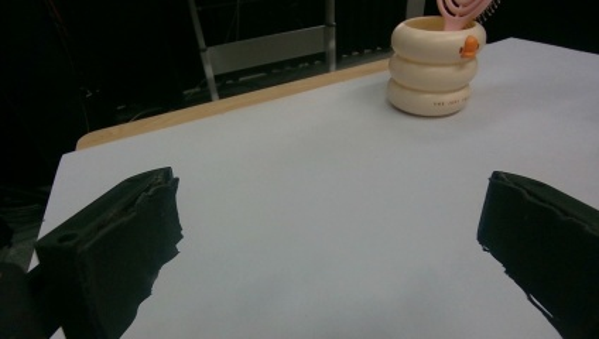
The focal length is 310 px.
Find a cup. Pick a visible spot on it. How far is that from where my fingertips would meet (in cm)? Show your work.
Where the fingertips would meet: at (325, 190), depth ≈ 11.4 cm
Cup: at (437, 67), depth ≈ 34.1 cm
Ahead = object depth - fingertip depth = 34.1 - 11.4 = 22.7 cm
Right of the fingertips ≈ 14.4 cm
Down from the fingertips ≈ -12.2 cm
Distance = sqrt(ahead^2 + right^2 + down^2) = sqrt(22.7^2 + 14.4^2 + (-12.2)^2) = 29.5 cm
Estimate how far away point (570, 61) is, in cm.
49.0
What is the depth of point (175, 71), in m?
1.594
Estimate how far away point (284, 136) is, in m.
0.368
